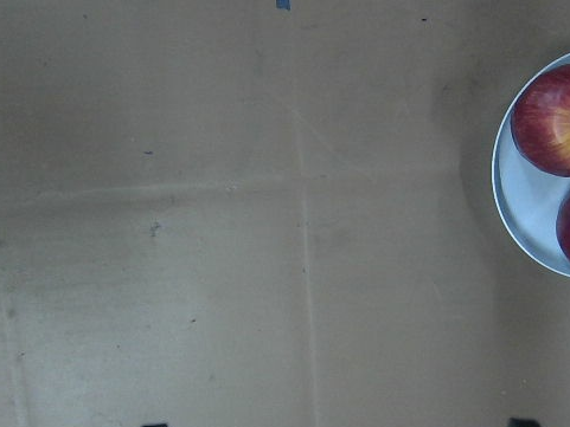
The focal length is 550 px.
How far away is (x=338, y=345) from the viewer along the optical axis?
1.497ft

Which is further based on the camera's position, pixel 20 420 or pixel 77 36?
pixel 20 420

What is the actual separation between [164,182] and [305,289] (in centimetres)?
14.3

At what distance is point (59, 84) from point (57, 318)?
0.189 metres

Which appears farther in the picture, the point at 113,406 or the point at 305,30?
the point at 113,406

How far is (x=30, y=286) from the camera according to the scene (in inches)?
17.72

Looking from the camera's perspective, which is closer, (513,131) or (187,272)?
(513,131)

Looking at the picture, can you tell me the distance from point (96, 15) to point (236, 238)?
0.202 meters

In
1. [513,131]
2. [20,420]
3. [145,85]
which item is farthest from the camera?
[20,420]

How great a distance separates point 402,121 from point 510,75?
9.2 cm

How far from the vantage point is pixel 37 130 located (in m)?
0.437

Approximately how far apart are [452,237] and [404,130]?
9.6 centimetres

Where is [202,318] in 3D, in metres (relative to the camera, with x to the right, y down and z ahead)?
(-0.069, 0.088, 0.454)

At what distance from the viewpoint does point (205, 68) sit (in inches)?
17.03

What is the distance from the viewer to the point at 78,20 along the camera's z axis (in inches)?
16.88

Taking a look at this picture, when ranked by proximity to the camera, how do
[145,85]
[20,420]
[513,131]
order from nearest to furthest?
[513,131], [145,85], [20,420]

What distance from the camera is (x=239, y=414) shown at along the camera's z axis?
18.21 inches

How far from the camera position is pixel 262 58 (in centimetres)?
43.2

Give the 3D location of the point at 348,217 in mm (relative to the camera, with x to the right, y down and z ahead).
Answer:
(52, 3, 445)

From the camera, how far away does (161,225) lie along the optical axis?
445 millimetres

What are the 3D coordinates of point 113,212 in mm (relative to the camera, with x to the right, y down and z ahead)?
(-138, -1, 444)

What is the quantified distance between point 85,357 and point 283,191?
0.708 feet

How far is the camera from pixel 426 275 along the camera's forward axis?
450 millimetres
